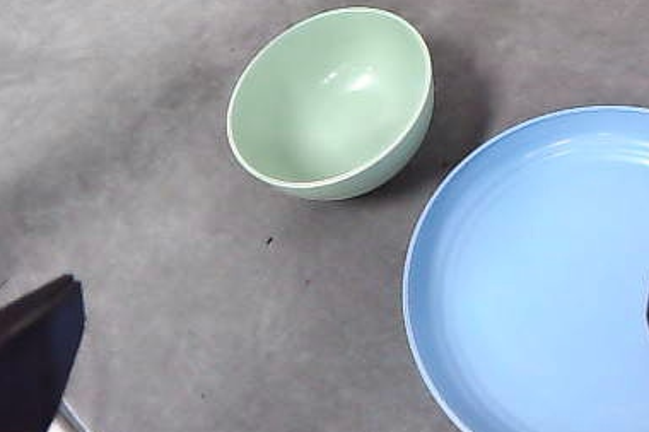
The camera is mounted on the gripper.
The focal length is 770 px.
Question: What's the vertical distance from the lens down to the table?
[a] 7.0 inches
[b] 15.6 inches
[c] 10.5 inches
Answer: [b]

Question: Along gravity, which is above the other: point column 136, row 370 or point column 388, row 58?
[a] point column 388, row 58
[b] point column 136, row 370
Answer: [a]

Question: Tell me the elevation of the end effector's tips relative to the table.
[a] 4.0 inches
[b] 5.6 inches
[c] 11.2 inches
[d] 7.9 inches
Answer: [c]

